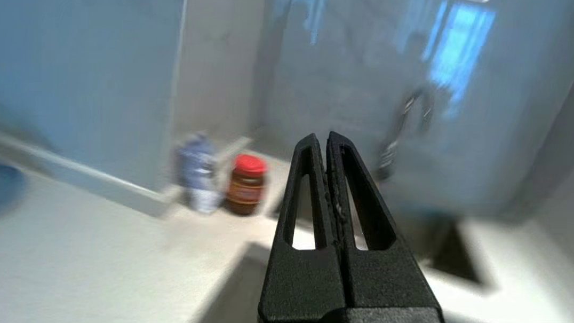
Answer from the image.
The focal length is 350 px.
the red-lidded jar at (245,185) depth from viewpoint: 0.701 meters
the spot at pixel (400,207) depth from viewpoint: 0.907 meters
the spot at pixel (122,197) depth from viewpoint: 0.669 meters
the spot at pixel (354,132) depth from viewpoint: 1.014 meters
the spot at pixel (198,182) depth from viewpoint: 0.688 meters
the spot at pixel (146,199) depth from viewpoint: 0.656 meters
